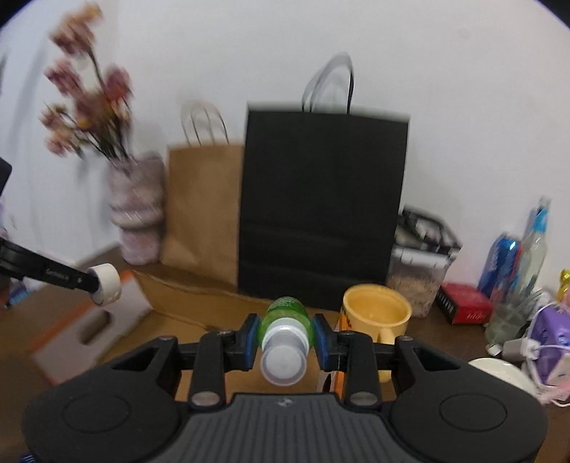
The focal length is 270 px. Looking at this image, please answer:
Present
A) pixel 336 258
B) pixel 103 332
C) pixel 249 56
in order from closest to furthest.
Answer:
pixel 103 332 < pixel 336 258 < pixel 249 56

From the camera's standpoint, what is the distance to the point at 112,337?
0.310 metres

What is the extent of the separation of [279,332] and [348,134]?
0.328 m

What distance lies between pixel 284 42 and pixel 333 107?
171 millimetres

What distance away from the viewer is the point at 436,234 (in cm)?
40.9

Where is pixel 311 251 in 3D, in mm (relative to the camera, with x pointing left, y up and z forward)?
(-43, -32, 431)

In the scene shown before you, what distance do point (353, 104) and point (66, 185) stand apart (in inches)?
37.28

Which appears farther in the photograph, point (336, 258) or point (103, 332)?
point (336, 258)

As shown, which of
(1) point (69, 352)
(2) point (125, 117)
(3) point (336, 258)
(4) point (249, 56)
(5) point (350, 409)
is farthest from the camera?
(2) point (125, 117)

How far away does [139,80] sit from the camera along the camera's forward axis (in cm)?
53.5

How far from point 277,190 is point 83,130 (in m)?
0.405

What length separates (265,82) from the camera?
47.4cm

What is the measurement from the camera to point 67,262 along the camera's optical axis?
849 millimetres

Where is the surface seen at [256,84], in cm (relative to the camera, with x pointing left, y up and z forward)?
(5.7, 29.6, 47.9)

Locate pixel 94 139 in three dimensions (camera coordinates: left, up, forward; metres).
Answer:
(0.436, 0.223, 0.479)

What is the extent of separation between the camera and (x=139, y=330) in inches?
13.91

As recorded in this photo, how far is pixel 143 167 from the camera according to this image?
500 millimetres

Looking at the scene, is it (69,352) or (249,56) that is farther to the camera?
(249,56)

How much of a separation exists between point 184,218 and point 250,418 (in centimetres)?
53.7

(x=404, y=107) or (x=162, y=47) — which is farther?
(x=162, y=47)

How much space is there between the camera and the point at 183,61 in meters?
0.496

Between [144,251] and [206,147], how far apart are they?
27.6cm

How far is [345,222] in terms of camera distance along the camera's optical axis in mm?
403
